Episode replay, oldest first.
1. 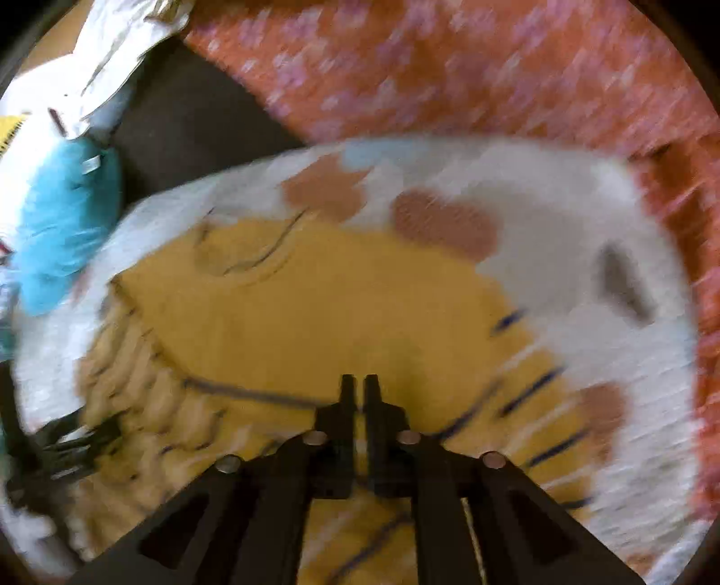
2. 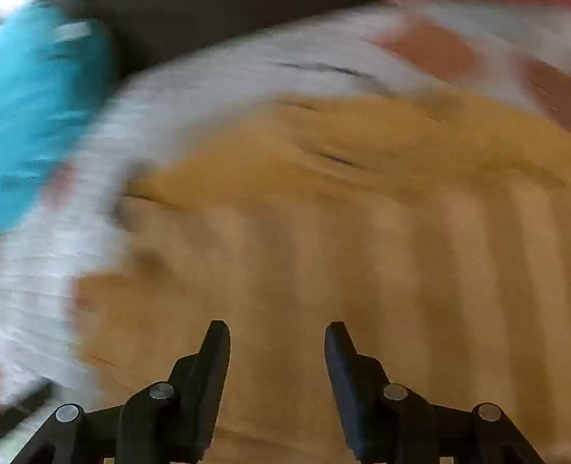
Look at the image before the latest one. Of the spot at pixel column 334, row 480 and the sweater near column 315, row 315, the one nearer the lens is the spot at pixel column 334, row 480.
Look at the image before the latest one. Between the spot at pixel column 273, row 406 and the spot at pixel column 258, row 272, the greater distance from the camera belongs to the spot at pixel column 258, row 272.
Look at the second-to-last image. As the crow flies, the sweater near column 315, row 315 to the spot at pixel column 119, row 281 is 26.5 cm.
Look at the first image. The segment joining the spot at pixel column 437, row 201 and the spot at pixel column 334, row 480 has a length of 22.0 cm.
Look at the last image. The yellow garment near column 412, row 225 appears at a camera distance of 16.1 cm.
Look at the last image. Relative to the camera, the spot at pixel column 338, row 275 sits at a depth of 16.7 cm.
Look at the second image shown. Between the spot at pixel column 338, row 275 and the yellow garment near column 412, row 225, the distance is 4.7 cm.
